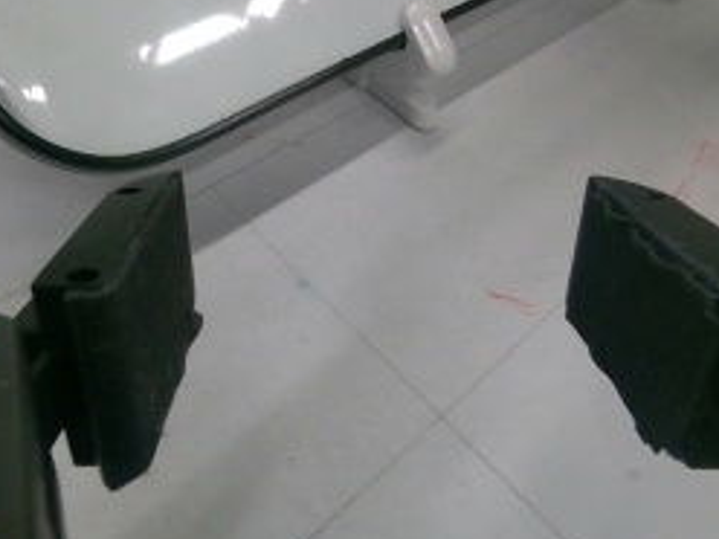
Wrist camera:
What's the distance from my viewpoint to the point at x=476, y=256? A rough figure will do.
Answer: 185 millimetres
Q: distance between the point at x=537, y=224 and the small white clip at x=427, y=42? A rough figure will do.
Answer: 64 millimetres
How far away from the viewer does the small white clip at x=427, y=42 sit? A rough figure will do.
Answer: 186 millimetres
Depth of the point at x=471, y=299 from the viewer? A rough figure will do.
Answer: 175 millimetres
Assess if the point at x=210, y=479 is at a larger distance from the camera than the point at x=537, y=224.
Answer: no
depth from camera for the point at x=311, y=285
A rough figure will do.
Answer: 170 millimetres
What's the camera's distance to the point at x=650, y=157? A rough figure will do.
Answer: 222 millimetres
